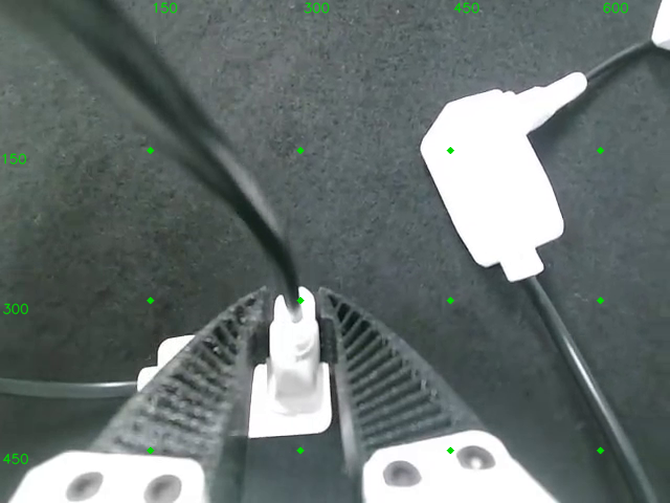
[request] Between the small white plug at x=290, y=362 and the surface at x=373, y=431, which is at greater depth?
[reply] small white plug at x=290, y=362
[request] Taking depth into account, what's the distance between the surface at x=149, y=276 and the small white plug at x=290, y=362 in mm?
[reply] 69
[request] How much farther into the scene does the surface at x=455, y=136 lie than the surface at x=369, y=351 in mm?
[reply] 39
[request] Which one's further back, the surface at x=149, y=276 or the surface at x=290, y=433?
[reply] surface at x=149, y=276
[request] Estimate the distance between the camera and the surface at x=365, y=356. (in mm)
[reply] 104
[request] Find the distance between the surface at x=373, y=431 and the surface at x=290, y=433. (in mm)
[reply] 54
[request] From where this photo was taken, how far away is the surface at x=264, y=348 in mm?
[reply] 116
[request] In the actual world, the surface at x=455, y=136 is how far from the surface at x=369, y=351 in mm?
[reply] 74
